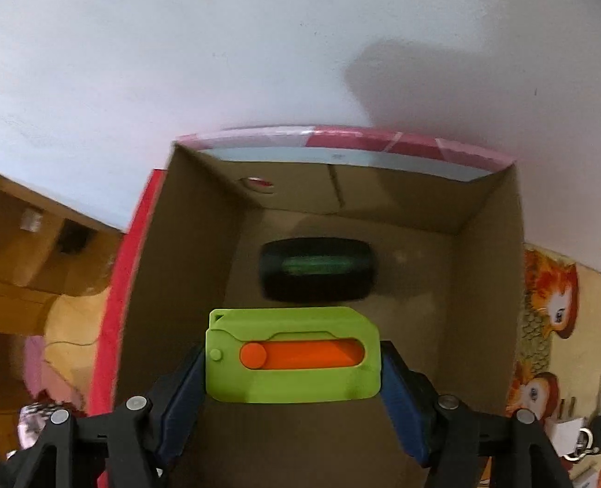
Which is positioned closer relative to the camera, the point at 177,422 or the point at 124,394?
the point at 177,422

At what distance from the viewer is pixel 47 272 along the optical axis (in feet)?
3.140

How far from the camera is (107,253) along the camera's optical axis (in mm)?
1118

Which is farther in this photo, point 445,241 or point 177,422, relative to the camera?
point 445,241

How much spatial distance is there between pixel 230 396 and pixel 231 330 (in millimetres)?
24

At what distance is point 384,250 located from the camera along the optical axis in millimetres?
201

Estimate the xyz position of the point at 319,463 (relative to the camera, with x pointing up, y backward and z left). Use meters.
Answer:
(-0.155, -0.160, -0.015)

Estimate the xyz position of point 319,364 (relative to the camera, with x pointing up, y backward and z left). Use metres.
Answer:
(-0.042, -0.094, -0.007)

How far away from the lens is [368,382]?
0.303 feet

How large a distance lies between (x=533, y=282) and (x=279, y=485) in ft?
0.806

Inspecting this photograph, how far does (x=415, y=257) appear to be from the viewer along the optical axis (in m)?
0.195

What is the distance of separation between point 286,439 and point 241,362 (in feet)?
0.411

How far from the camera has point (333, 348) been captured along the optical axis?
96mm

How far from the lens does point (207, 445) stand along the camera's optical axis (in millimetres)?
174

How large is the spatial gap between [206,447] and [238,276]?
14.1 centimetres

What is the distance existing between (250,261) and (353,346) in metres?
0.135

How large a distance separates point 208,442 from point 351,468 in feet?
0.365

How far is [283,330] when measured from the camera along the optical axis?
9.7 cm

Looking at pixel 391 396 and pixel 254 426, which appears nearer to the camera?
pixel 391 396

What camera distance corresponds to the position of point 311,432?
0.169 metres

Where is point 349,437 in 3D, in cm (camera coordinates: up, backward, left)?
(-13.3, -16.4, -3.5)

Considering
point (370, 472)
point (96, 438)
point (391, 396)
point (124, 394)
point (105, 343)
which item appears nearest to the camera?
point (96, 438)

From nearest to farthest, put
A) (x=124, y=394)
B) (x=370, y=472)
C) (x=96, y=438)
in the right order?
(x=96, y=438)
(x=124, y=394)
(x=370, y=472)
